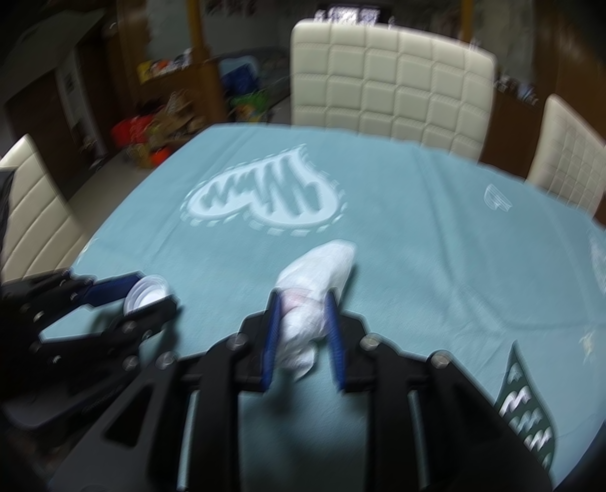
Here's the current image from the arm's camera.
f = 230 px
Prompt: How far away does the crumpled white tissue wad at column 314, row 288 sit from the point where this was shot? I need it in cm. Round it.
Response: The estimated depth of the crumpled white tissue wad at column 314, row 288 from the camera is 12cm.

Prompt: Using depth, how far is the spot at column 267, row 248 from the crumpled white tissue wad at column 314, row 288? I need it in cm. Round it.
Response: Taking depth into account, the spot at column 267, row 248 and the crumpled white tissue wad at column 314, row 288 are 7cm apart.

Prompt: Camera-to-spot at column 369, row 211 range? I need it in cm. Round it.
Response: The distance between the camera and the spot at column 369, row 211 comes out to 21cm.

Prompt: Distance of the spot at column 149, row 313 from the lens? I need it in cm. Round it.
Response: Measured from the camera, the spot at column 149, row 313 is 12cm away.

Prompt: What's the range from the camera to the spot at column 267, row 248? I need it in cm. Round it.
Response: The distance between the lens and the spot at column 267, row 248 is 18cm.

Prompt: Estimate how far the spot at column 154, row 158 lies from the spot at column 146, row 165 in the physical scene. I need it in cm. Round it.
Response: The distance from the spot at column 146, row 165 to the spot at column 154, row 158 is 15cm.

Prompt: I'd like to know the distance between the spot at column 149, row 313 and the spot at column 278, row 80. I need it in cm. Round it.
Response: The 3D distance between the spot at column 149, row 313 and the spot at column 278, row 80 comes to 339cm.

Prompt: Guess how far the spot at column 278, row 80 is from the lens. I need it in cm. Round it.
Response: From the lens, the spot at column 278, row 80 is about 263cm away.

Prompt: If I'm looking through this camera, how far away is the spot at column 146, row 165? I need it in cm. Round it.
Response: Along the camera's viewing axis, the spot at column 146, row 165 is 183cm out.

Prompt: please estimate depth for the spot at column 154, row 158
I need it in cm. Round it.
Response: The image puts the spot at column 154, row 158 at a depth of 178cm.

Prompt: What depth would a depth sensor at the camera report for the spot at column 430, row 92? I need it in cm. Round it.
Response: From where the picture was taken, the spot at column 430, row 92 is about 31cm away.

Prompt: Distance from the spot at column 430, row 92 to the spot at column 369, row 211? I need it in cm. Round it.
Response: The straight-line distance between the spot at column 369, row 211 and the spot at column 430, row 92 is 31cm.

